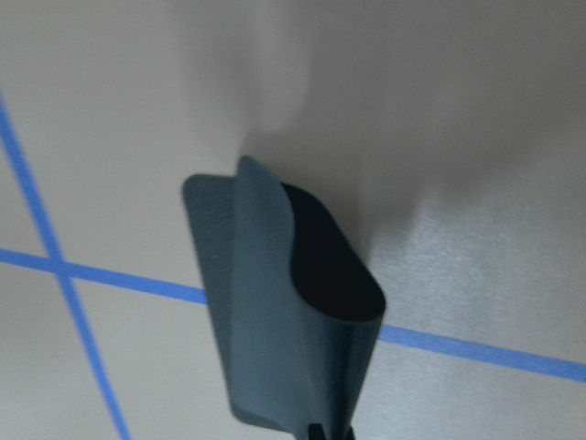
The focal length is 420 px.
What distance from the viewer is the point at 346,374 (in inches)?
4.74

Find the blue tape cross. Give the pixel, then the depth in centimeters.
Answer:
[56, 266], 21.6 centimeters

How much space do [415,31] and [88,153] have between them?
0.434ft

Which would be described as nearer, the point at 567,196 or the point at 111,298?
the point at 567,196

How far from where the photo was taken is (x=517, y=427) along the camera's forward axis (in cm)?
18.8

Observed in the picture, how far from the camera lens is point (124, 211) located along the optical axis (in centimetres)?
18.5

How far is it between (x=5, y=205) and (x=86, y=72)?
9.3cm

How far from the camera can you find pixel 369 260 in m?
0.161

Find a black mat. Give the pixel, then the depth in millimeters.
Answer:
(265, 321), 185 millimeters

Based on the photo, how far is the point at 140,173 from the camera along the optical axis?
171 millimetres

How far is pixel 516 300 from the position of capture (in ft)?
0.500

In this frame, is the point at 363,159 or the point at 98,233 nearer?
the point at 363,159

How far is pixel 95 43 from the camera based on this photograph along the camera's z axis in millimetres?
144

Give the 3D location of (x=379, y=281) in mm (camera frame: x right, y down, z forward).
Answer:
(34, 25, 165)

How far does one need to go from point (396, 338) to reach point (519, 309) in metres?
0.049

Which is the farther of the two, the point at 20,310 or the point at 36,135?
the point at 20,310

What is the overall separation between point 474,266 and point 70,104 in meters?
0.162

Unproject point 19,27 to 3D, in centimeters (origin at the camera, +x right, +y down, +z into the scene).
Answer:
(-9.7, -6.8, 14.8)

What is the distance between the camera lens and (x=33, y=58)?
0.505 feet
